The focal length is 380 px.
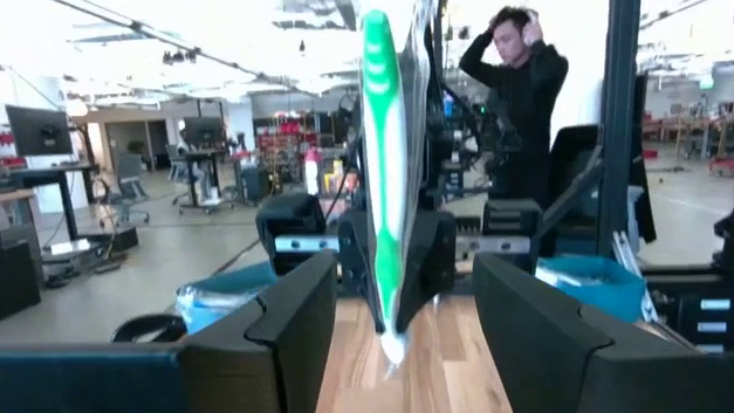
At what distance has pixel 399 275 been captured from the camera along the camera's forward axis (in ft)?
0.511

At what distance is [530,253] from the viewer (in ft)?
0.798

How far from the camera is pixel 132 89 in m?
5.264

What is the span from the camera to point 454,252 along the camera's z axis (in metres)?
0.237

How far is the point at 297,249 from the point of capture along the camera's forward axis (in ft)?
0.869

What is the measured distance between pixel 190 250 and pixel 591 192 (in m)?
4.333

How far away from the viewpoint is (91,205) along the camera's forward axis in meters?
4.907

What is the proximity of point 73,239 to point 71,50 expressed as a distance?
2580mm

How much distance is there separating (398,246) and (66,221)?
510.4 centimetres

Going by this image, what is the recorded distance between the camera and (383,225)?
140 mm

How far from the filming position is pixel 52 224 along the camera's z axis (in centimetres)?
430.0

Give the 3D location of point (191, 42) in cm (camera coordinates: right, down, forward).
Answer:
(-231.7, -216.4, 501.2)

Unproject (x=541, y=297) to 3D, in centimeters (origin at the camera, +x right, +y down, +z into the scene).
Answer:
(3.5, 1.9, 7.6)

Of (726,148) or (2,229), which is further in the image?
(726,148)

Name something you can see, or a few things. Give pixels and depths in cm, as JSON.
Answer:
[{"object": "brush", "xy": [382, 171], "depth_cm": 13.0}]

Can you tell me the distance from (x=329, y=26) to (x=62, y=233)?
3.943 m

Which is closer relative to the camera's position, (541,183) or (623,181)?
(623,181)

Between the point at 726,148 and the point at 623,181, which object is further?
the point at 726,148
